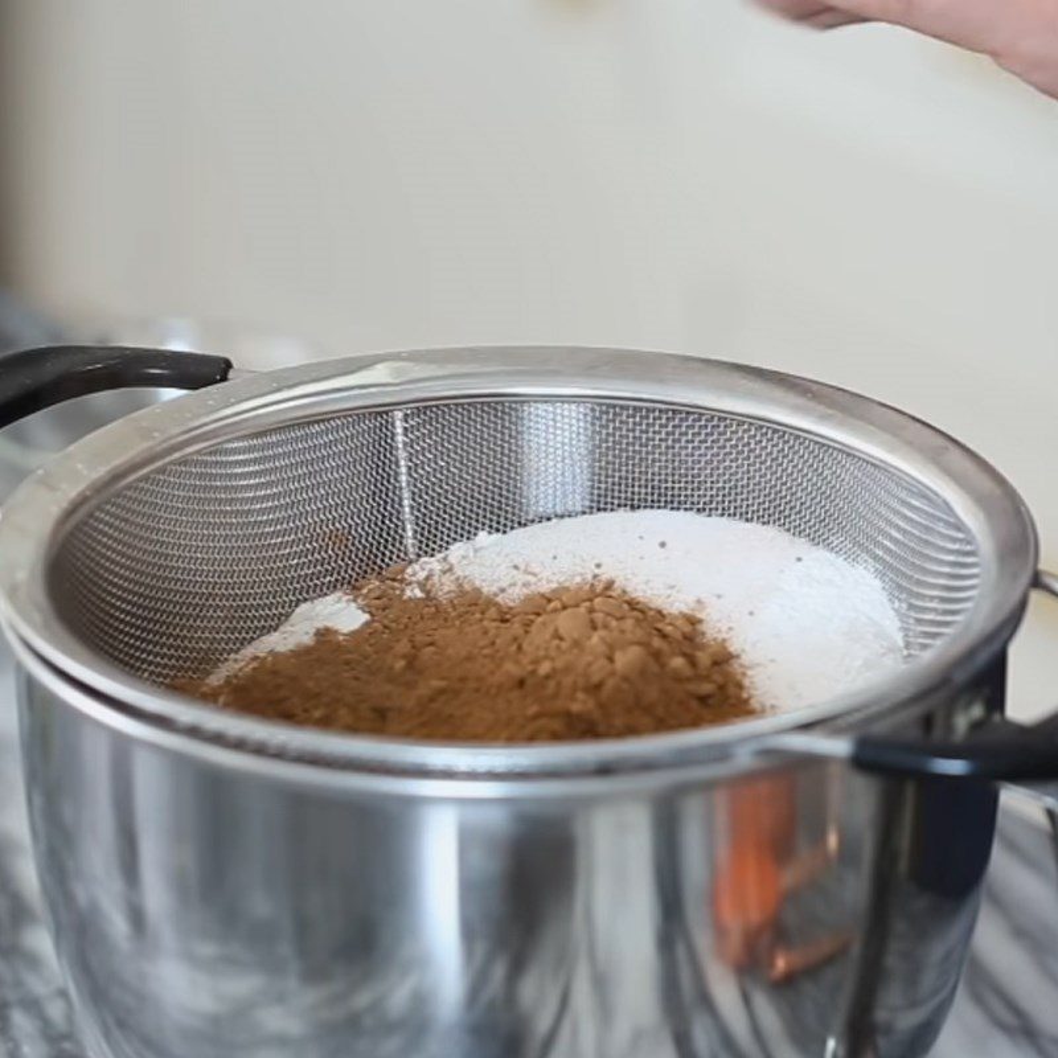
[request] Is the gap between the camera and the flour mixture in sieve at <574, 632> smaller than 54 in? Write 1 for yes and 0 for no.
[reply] 1
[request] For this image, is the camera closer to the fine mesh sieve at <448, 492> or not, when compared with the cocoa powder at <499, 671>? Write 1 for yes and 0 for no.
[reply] 0
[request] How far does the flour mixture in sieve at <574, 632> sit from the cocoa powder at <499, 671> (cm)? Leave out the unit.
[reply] 1.7
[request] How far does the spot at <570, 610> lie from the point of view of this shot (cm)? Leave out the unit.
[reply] 59.3
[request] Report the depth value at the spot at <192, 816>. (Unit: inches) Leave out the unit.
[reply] 20.0
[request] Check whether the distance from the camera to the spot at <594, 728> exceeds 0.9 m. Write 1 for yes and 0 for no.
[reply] 0
